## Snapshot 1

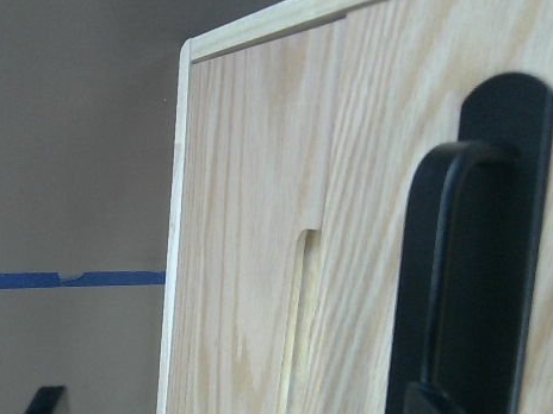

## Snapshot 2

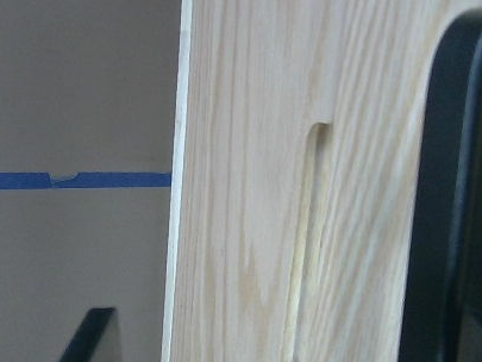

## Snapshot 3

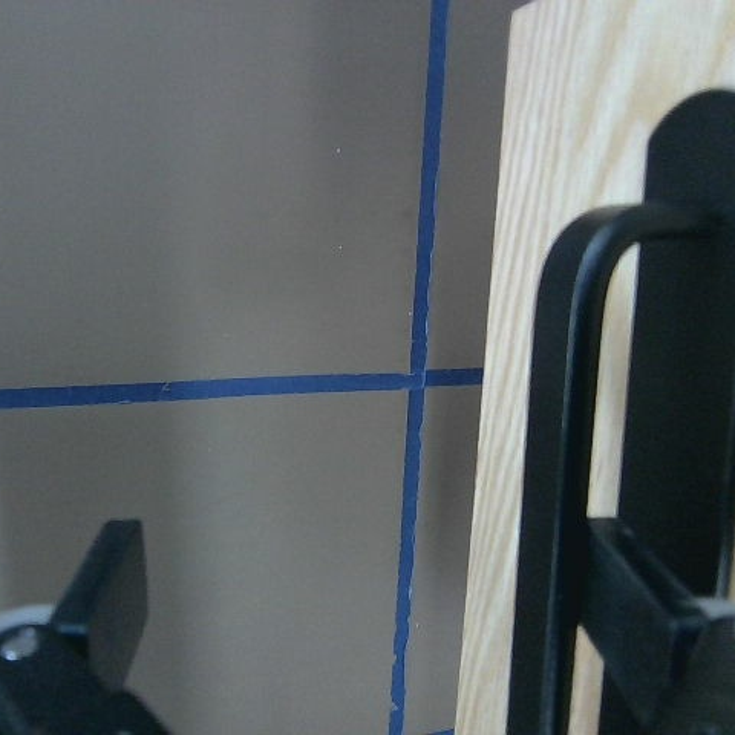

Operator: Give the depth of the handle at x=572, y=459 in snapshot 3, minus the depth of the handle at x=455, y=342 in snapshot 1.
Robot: -3.0 centimeters
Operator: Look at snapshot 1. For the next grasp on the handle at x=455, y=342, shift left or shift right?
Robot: Right
